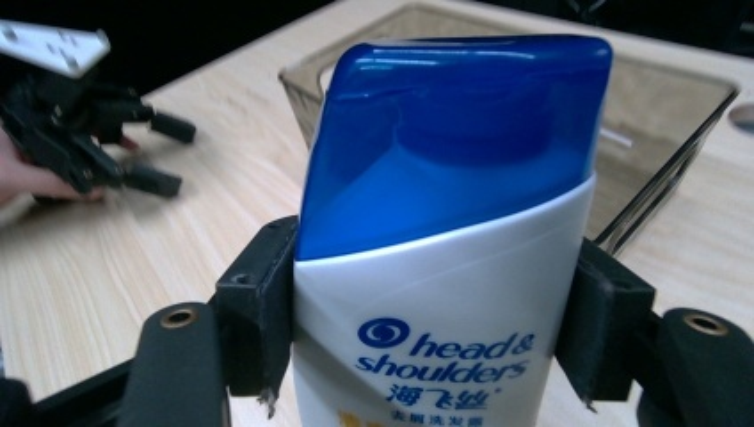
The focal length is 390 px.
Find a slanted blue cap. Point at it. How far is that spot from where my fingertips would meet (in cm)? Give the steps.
Where the fingertips would meet: at (407, 235), depth ≈ 11.2 cm
Slanted blue cap: at (456, 137), depth ≈ 6.3 cm
Ahead = object depth − fingertip depth = 6.3 − 11.2 = -4.9 cm
Right of the fingertips ≈ 0.4 cm
Down from the fingertips ≈ -1.9 cm
Total distance = √(ahead² + right² + down²) = √((-4.9)² + 0.4² + (-1.9)²) = 5.3 cm
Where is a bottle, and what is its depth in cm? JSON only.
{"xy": [449, 191], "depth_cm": 6.5}
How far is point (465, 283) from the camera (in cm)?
6.8
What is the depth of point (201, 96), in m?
0.480
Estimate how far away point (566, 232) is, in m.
0.068
